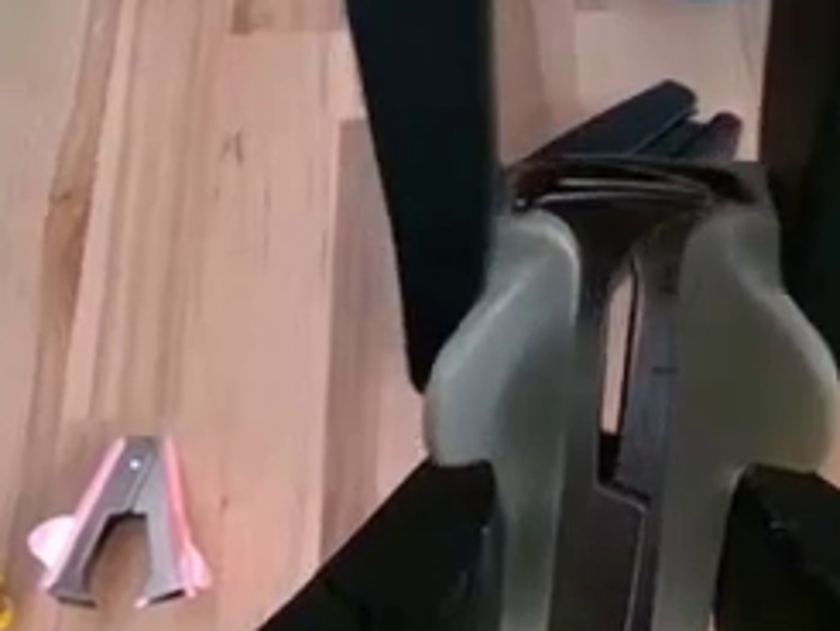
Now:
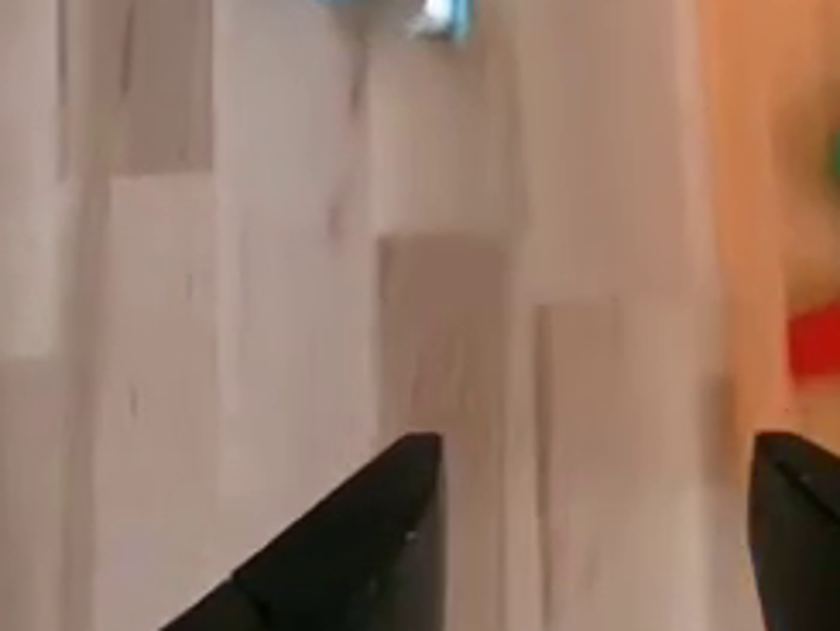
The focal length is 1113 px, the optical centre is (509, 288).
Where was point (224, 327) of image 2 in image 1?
out of view
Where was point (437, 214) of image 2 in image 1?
out of view
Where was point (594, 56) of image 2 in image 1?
out of view
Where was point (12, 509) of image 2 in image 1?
out of view
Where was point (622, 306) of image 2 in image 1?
out of view
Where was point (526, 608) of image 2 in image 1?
out of view
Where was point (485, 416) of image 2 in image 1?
out of view
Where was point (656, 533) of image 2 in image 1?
out of view
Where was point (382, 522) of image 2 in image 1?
on the gripper
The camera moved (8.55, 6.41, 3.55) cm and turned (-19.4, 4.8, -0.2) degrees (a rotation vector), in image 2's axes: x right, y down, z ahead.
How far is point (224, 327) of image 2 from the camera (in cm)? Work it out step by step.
Match in image 1: out of view, so can't triangulate
Depth by eye ≈ 31.1 cm
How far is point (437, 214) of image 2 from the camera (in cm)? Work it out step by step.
Match in image 1: out of view, so can't triangulate
Depth by eye ≈ 31.8 cm
